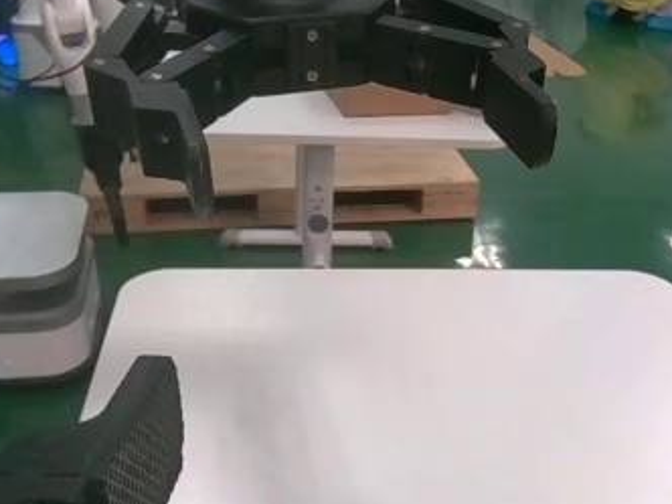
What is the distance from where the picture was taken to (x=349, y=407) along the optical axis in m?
0.74

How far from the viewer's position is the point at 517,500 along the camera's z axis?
0.63 meters

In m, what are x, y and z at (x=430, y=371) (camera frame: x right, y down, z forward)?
(0.084, 0.106, 0.774)

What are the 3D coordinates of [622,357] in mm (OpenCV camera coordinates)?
(261, 96, 781)

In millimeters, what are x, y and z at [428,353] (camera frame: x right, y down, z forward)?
(85, 93, 799)

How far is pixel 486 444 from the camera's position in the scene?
27.13 inches

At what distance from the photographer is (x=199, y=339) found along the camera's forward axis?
32.87 inches

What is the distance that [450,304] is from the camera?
87.0 cm

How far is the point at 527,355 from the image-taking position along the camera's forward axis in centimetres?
79.2

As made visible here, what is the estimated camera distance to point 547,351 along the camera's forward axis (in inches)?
31.29

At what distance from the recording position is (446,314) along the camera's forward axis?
0.85 meters

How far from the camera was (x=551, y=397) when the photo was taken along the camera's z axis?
736mm
